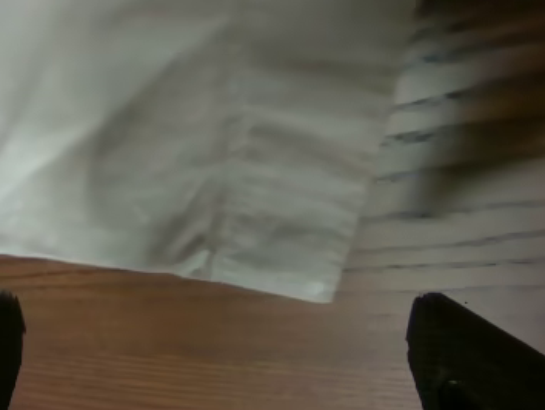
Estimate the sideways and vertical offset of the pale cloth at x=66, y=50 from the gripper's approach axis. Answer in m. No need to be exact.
left 0.03 meters, up 0.04 meters
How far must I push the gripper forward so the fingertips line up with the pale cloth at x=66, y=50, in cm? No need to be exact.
about 3 centimeters
